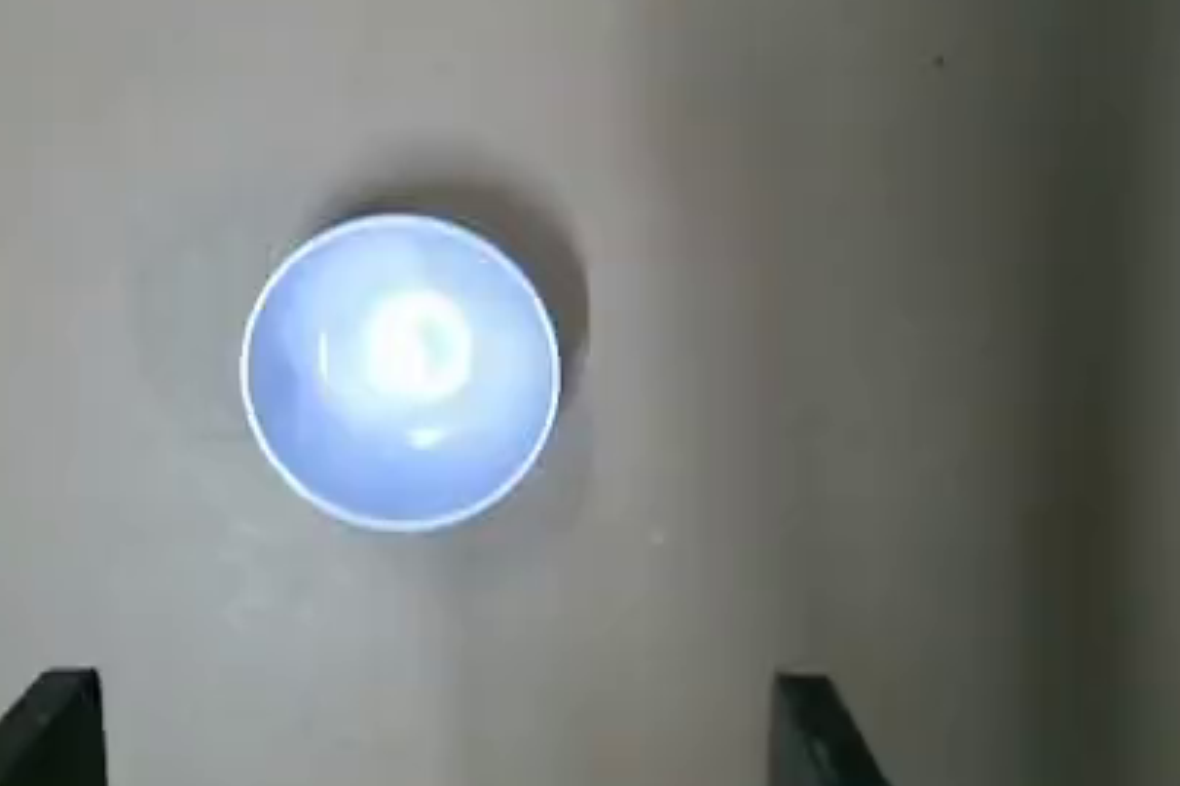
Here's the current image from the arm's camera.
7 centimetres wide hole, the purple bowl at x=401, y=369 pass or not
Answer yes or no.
No.
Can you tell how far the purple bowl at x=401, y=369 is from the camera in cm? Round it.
52 centimetres.
